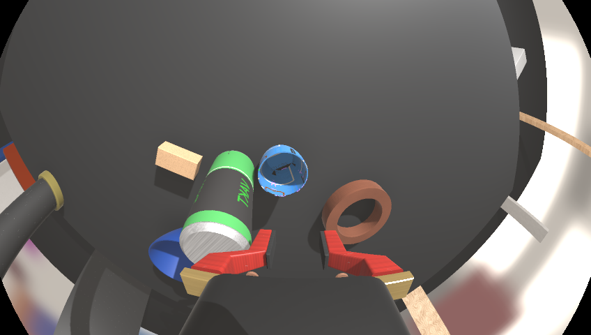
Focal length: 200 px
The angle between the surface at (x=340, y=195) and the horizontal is 90°.
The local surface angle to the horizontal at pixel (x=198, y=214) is 90°.
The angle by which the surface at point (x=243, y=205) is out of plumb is 0°.
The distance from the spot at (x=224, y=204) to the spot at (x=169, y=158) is 11.9 cm.
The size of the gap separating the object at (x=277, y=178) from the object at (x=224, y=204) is 0.7 cm.
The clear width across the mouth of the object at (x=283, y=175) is 4.9 cm.
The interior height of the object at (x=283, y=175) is 4.4 cm.
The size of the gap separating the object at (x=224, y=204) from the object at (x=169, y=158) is 1.6 cm.
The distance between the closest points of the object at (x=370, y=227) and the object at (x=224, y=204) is 11.3 cm.
